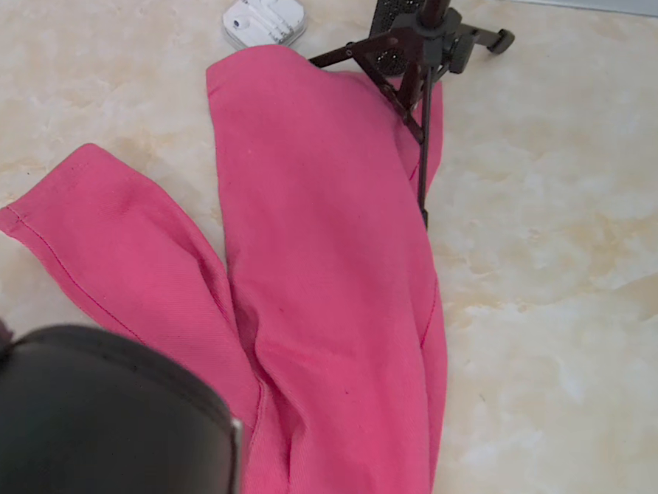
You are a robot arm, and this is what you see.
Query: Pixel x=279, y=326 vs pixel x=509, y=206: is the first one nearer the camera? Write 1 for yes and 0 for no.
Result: 1
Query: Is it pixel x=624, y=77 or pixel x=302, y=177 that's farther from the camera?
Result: pixel x=624, y=77
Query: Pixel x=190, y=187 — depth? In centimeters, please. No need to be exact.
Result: 39
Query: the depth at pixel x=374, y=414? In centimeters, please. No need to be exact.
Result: 32
